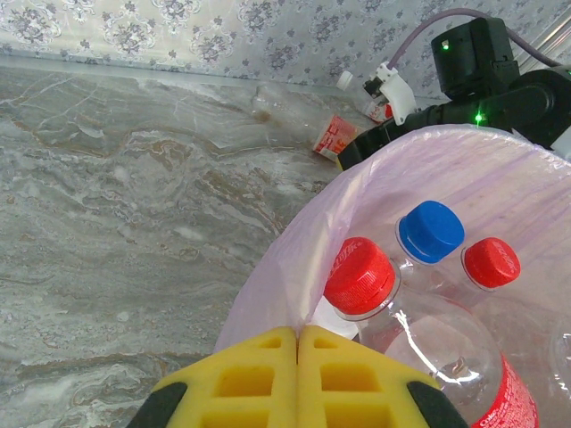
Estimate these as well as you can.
What's the distance from my viewpoint to pixel (135, 92)?
Options: 487 millimetres | 327 millimetres
Answer:
487 millimetres
What distance separates pixel (261, 292) from the camera?
Options: 182 millimetres | 74 millimetres | 286 millimetres | 116 millimetres
Answer:
116 millimetres
Say which is more distant from the camera: pixel (75, 386) or pixel (190, 333).
Options: pixel (75, 386) | pixel (190, 333)
Answer:
pixel (190, 333)
Work out how far pixel (541, 85) is from pixel (137, 390).
Options: 751 millimetres | 1219 millimetres | 463 millimetres | 1978 millimetres
Answer:
463 millimetres
Give me the range from the camera to pixel (132, 339).
Options: 543 millimetres | 865 millimetres | 341 millimetres
Answer:
341 millimetres
How far back from the lens is pixel (137, 390)?
Options: 323 millimetres | 32 millimetres | 149 millimetres | 69 millimetres
Answer:
323 millimetres
